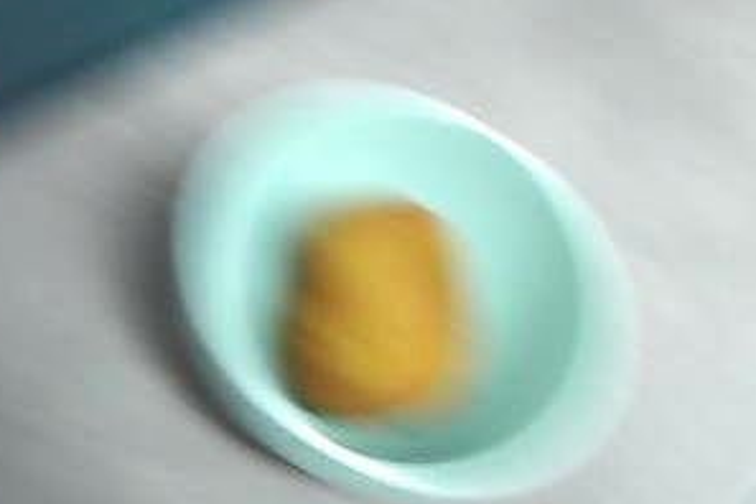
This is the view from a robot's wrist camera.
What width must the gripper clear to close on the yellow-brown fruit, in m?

Roughly 0.050 m

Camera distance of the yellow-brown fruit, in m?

Roughly 0.317 m

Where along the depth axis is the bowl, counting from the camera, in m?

Roughly 0.341 m

